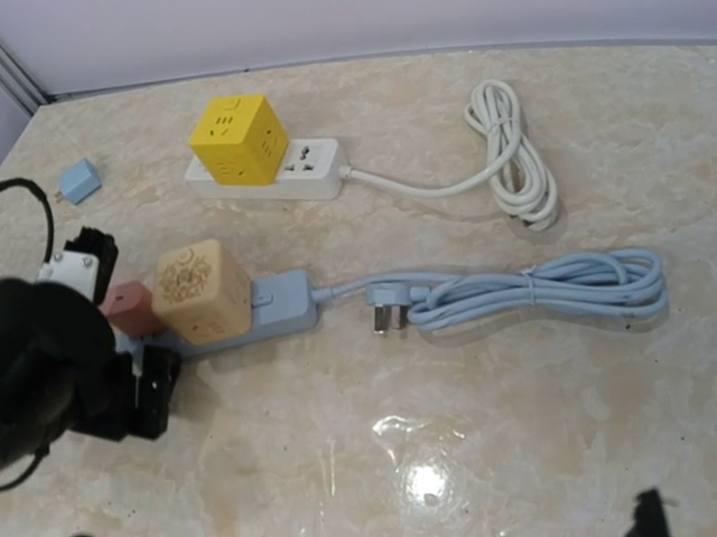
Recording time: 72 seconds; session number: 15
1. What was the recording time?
The recording time was 72 seconds.
2. What is the distance between the spot at pixel column 12, row 43 and the small blue adapter at pixel column 78, row 180, measured point to point? No need to be exact.
33 cm.
3. How far is the yellow cube at pixel column 236, row 137 from the white strip at pixel column 304, row 168? No need to be exact.
7 cm.
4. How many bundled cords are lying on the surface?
Two bundled cords
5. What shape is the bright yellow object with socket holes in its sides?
Cube
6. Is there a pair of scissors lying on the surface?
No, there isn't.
